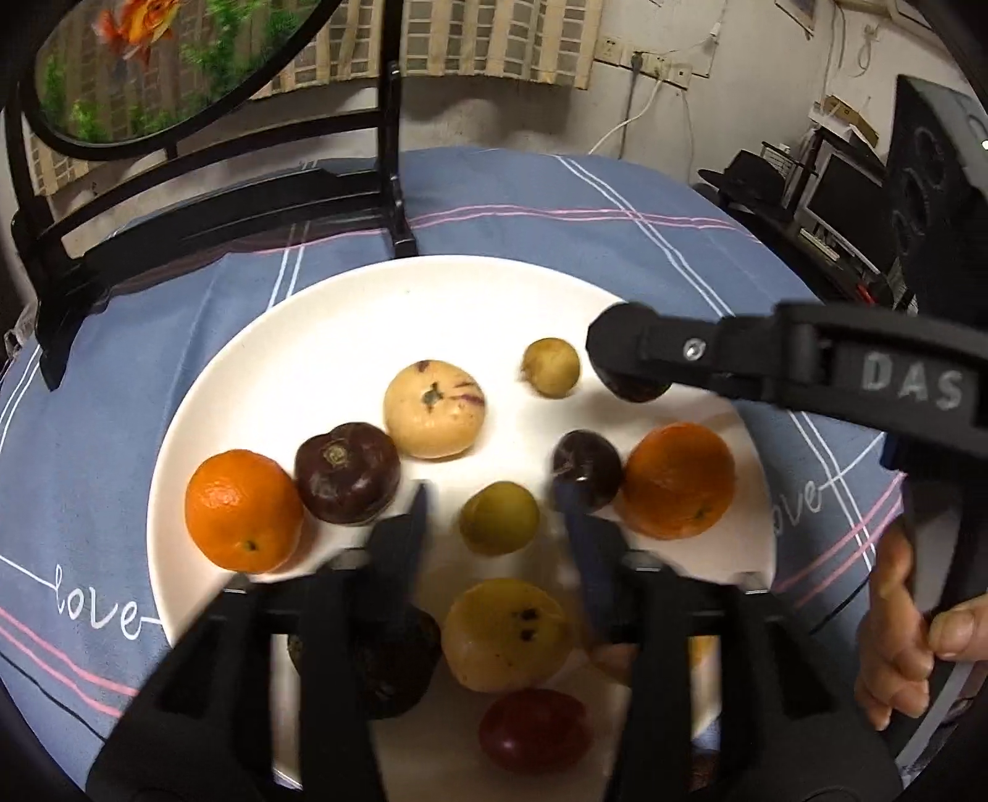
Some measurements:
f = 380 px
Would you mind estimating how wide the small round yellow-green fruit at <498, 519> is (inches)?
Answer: 1in
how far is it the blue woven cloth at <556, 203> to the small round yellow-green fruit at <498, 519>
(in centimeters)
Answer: 30cm
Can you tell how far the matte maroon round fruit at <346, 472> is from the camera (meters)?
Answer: 0.12m
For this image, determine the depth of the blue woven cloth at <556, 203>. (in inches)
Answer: 13in
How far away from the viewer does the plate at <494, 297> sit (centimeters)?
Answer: 21cm
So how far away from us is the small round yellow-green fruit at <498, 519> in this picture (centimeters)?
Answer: 12cm
